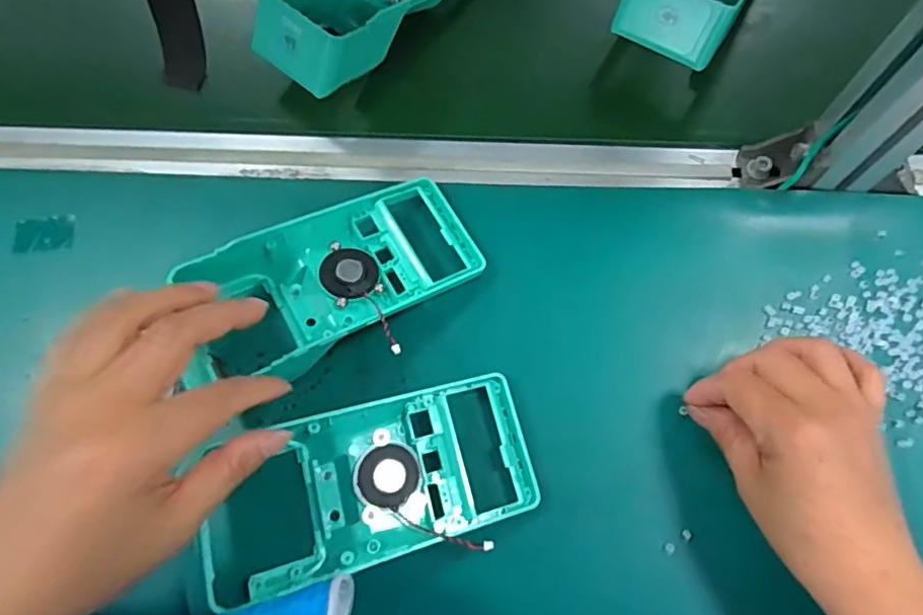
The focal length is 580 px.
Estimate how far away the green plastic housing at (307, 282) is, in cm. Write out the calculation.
Edges: (182, 385), (479, 247)
True size ≈ 20.1 cm
Size in pixels = √((479 - 182)² + (385 - 247)²) = 327 px
Distance from the camera = focal length · true size / size in pixels = 580 · 20.1 / 327 = 35.7 cm
